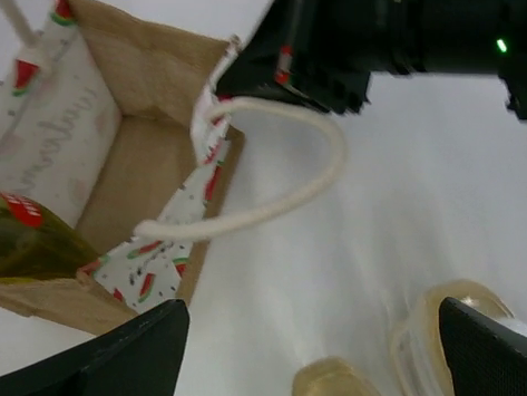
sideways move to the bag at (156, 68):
Left by 4.7 inches.
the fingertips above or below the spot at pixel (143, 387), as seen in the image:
Above.
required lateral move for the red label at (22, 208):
Left.
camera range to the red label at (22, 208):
9.4 inches.
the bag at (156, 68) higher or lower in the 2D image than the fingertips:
Higher.
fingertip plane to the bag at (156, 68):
9.6 inches.
